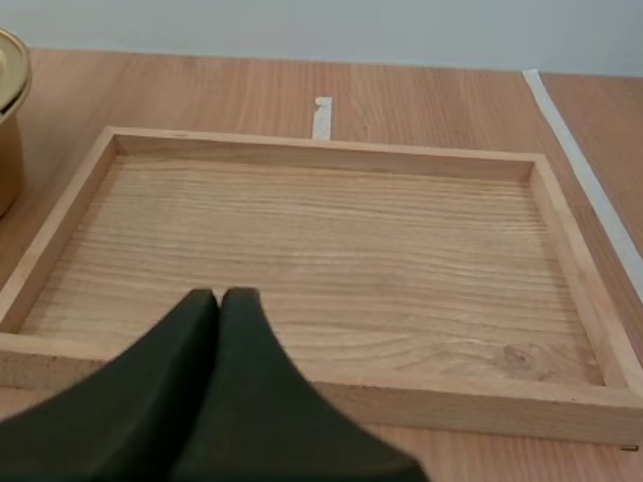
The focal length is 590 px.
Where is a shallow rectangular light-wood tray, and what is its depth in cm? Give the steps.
Position in the image: (428, 279)
Edges: (28, 251), (610, 302)
Span in the image = √((610 - 28)² + (302 - 251)²) = 584 px
Real span ≈ 25.8 cm
Distance from the camera = focal length × real span / span in the image = 590 × 25.8 / 584 = 26.1 cm
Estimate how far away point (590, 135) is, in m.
0.39
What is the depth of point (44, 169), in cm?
35.7
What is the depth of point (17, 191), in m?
0.33
